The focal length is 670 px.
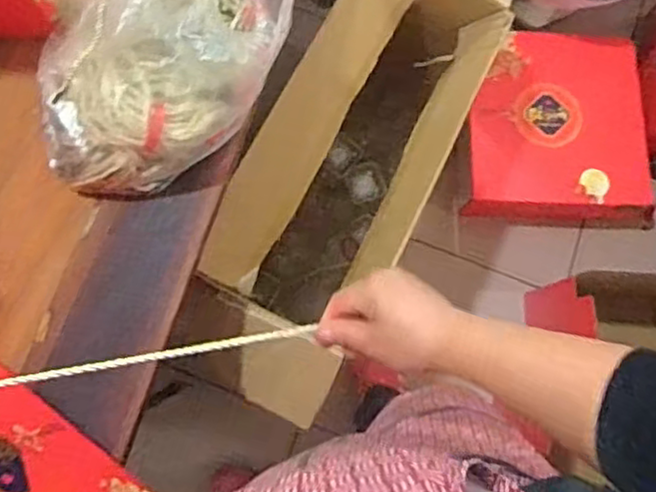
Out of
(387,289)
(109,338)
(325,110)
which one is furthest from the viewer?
(325,110)

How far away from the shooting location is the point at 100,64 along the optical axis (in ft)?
2.109

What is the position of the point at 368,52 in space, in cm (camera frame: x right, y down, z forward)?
(6.3, -29.9, 99.1)

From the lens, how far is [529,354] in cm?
44.3

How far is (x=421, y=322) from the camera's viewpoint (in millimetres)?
494

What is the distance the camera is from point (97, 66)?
642 millimetres

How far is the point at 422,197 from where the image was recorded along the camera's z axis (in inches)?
35.97

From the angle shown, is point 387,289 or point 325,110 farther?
point 325,110

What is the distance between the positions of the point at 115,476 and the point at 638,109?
1.153 metres

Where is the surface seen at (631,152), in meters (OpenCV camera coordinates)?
(0.591, -0.188, 1.291)

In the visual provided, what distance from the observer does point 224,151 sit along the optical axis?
71.7 cm

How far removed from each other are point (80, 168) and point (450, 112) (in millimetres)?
519

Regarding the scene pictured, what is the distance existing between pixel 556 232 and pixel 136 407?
38.20 inches

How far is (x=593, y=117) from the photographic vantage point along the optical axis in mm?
1286

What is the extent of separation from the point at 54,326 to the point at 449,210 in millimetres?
855

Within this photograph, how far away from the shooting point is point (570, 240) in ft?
4.580

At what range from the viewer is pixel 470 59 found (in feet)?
3.182

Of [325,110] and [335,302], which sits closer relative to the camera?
[335,302]

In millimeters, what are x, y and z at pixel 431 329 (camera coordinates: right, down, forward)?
(74, 56, 491)

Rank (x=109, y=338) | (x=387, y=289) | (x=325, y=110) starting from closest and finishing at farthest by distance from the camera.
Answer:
(x=387, y=289) → (x=109, y=338) → (x=325, y=110)

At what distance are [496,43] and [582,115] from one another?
42.6 centimetres

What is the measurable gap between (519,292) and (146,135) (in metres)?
0.934
